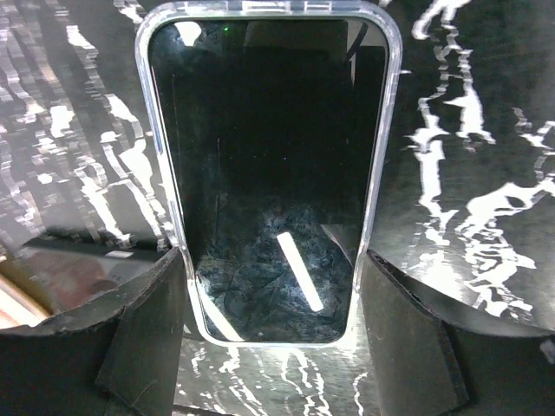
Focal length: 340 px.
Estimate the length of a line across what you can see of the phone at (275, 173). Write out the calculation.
Real size: about 7.6 cm
Edge pixels: (162, 173), (380, 173)
Size in pixels = 380 - 162 = 218 px
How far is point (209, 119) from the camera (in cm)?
10.8
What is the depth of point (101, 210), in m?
0.216
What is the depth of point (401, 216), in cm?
15.2
